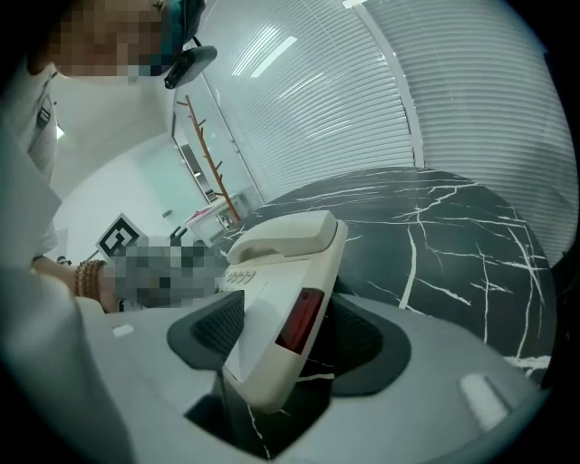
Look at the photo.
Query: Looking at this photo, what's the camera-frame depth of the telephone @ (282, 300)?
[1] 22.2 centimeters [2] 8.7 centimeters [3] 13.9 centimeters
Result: [2]
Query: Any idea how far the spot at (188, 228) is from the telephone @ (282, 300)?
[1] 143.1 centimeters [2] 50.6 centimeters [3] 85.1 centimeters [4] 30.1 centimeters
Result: [1]
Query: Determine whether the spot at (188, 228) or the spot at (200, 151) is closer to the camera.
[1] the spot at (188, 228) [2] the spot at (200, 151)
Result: [1]
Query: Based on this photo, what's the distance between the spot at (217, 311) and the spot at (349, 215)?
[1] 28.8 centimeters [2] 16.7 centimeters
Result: [1]
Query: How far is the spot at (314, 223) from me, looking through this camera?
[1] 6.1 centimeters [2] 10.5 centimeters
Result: [2]
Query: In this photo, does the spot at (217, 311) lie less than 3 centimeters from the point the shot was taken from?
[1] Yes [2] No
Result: [2]
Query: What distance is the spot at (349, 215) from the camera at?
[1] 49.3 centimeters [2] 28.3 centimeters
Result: [2]
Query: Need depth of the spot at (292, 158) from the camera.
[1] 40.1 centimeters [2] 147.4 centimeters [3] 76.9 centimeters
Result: [3]
